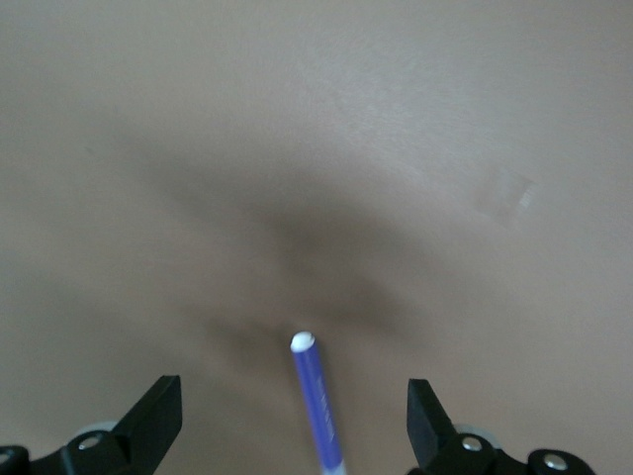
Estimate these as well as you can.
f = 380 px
### How far apart sideways are the gripper tips and the pen, and in what direction?
Right by 0.009 m

### After going 0.1 m forward, am I still short of the pen? Reply YES or NO.
NO

